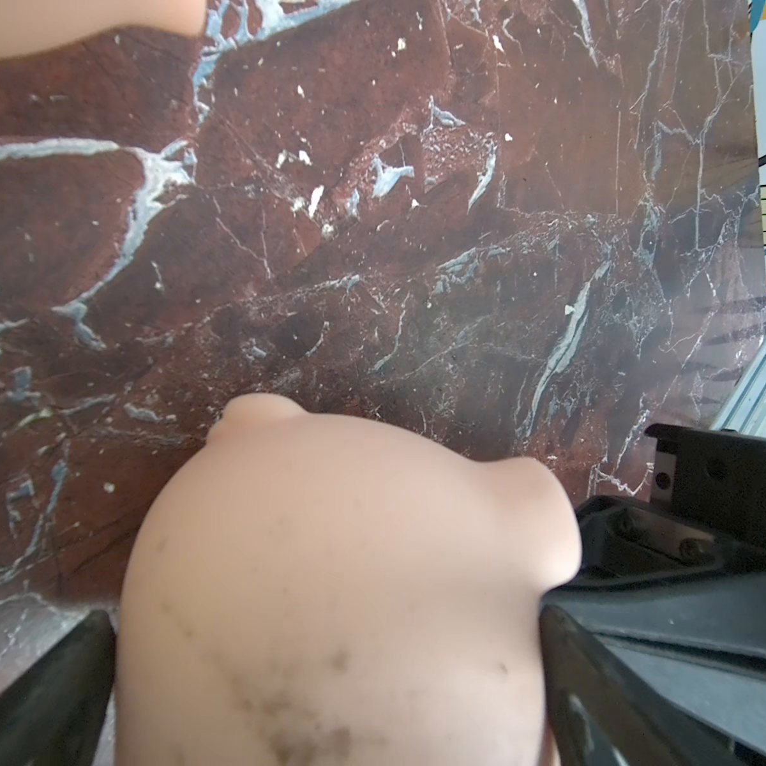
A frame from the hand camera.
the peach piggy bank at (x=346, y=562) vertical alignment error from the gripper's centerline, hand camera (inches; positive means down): -1.0
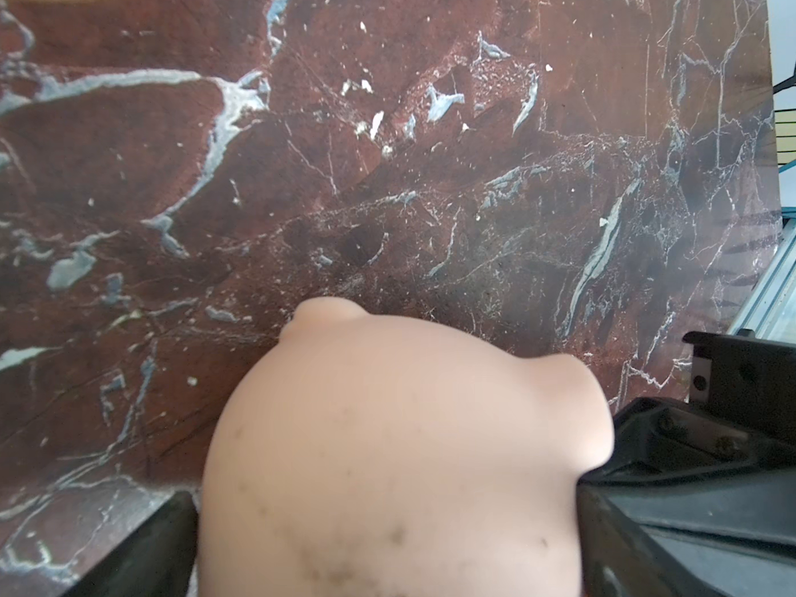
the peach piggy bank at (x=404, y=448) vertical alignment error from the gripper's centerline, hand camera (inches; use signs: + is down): -1.0
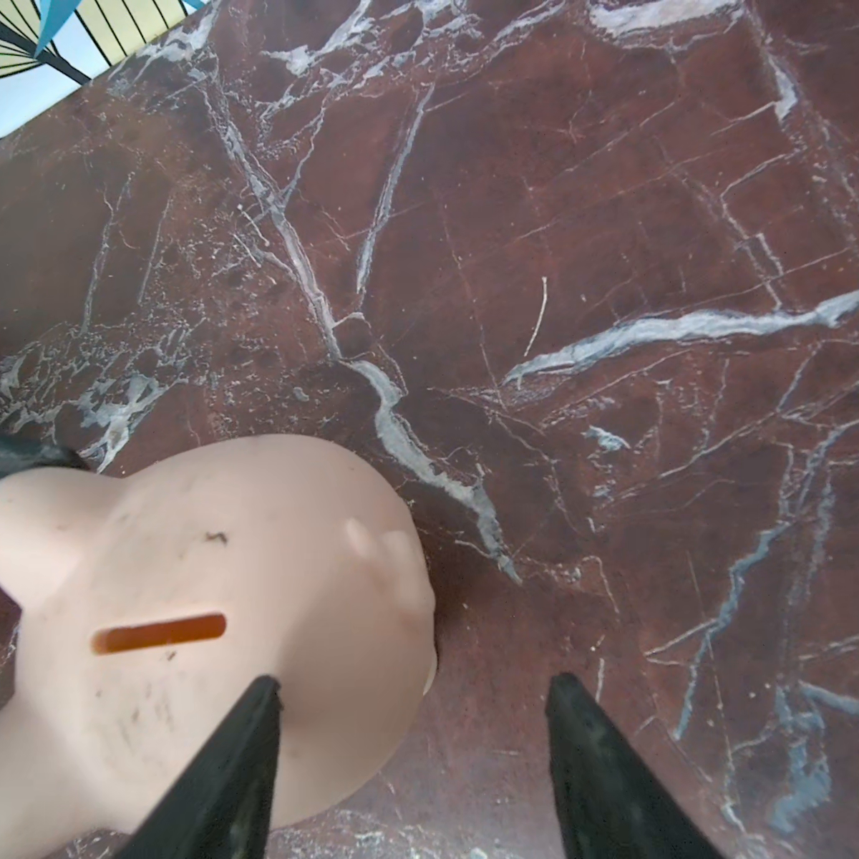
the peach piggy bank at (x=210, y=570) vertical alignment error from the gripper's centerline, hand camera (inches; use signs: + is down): -0.6
